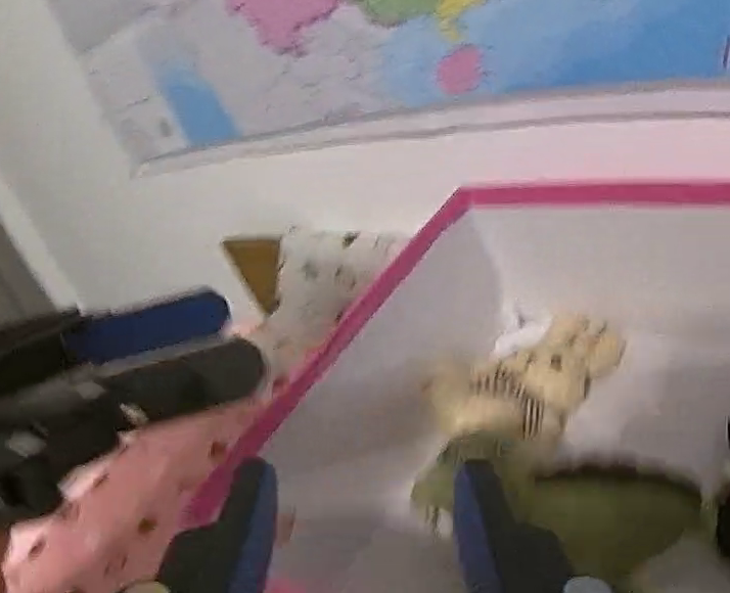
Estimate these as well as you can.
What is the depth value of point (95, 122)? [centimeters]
It's 73.2 centimeters away.
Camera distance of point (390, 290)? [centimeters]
About 32.6 centimeters from the camera.
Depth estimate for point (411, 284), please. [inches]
Roughly 13.2 inches.
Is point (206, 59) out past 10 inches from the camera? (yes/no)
yes
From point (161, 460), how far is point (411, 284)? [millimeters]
Best guess: 256 millimeters.
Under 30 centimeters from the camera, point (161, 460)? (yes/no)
no
